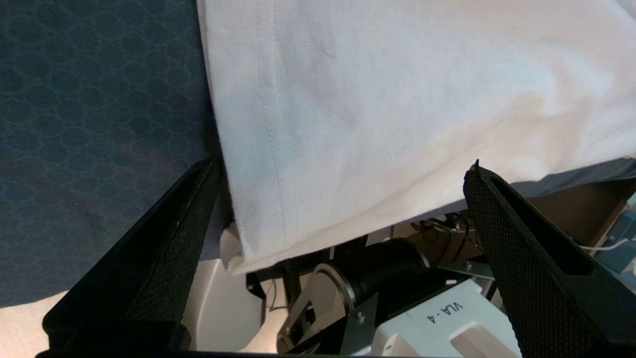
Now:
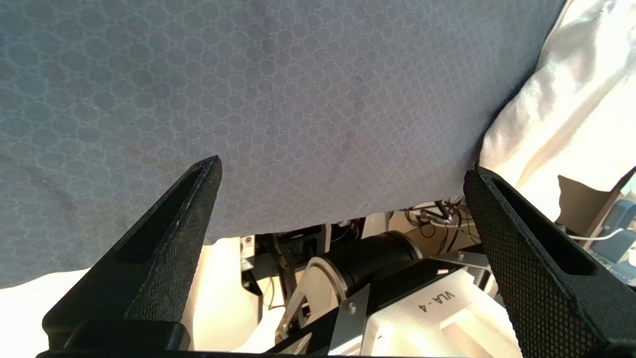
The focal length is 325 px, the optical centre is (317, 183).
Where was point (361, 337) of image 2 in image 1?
[370, 347]
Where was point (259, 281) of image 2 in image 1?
[262, 283]
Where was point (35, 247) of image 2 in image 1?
[61, 266]
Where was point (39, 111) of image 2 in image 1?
[77, 136]
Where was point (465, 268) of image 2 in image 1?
[473, 279]
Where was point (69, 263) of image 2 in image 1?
hidden
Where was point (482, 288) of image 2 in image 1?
[489, 299]
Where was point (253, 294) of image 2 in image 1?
[257, 296]
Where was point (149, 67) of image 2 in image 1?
[186, 91]
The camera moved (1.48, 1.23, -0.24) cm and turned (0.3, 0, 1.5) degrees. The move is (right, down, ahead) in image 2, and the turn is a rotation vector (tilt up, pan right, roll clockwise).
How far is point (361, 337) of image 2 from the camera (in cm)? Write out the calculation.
Match in image 1: (370, 347)
Lens distortion: small
With the camera's turn undone = (370, 347) rotated by (-0.3, 0, -1.5) degrees = (374, 348)
Disparity in x = 374 − 361 = 13 px
Pixels from centre = 374 − 317 = 57 px
Depth = (focal length × move right − pixels from centre × move ahead) / disparity = (325 × 1.48 − 57 × (-0.24)) / 13 = (481 − (-13.68)) / 13 = 494.68 / 13 = 38.1 cm
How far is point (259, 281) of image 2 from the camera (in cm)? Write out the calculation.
Match in image 1: (262, 283)
Lens distortion: small
With the camera's turn undone = (262, 283) rotated by (-0.3, 0, -1.5) degrees = (265, 286)
Disparity in x = 265 − 259 = 6 px, too small to triangulate
Depth by eye ≈ 76.4 cm
